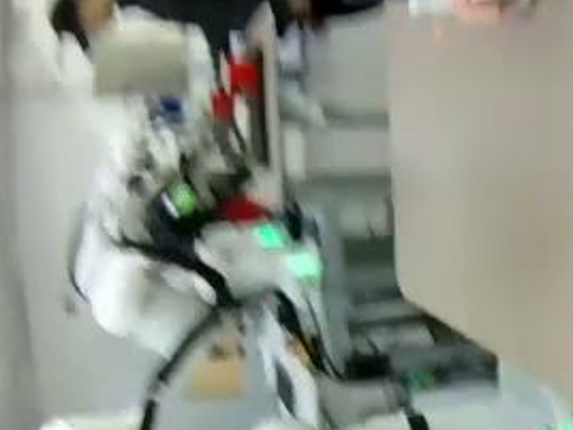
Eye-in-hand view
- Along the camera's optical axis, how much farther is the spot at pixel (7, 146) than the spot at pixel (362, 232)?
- That's about 10.6 feet.
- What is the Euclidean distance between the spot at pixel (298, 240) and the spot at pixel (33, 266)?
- That's roughly 12.4 feet.
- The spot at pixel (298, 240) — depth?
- Somewhere near 8.4 feet.
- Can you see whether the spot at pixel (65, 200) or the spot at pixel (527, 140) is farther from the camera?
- The spot at pixel (65, 200) is further.
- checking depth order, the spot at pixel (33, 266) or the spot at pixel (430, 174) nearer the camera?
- The spot at pixel (430, 174), by the look of it.
